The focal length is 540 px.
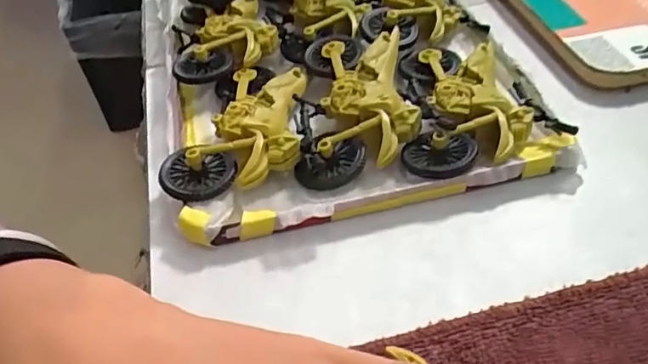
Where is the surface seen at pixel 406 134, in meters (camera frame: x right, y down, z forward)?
(0.042, -0.024, 0.276)

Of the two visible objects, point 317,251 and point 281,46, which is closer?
point 317,251

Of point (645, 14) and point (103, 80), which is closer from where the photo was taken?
point (645, 14)

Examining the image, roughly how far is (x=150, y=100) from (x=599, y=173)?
27.5 centimetres

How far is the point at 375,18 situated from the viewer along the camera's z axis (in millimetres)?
348

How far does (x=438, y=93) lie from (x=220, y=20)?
0.162 meters

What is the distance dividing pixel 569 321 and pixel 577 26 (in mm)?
230

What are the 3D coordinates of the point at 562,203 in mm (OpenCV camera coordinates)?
(117, 11, 264)

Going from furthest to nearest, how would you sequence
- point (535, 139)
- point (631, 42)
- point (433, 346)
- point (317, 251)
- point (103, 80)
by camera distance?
point (103, 80)
point (631, 42)
point (535, 139)
point (317, 251)
point (433, 346)

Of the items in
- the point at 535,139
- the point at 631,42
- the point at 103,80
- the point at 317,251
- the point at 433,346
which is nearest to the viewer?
the point at 433,346

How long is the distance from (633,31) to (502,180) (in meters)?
0.176

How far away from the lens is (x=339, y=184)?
0.884 feet

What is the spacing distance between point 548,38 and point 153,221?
0.265 metres

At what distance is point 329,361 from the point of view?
0.588 feet

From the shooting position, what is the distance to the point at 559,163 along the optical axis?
0.879 ft

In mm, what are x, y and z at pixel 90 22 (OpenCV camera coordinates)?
(-583, -398, 1349)

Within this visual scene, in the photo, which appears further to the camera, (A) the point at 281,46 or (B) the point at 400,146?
(A) the point at 281,46

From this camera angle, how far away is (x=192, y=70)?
1.076ft

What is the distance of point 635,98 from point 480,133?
0.356 feet

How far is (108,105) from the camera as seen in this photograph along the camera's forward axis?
1.473 metres

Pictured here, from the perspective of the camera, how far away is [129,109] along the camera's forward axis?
1430 millimetres

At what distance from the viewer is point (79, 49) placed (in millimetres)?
1375

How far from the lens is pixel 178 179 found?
0.884 ft
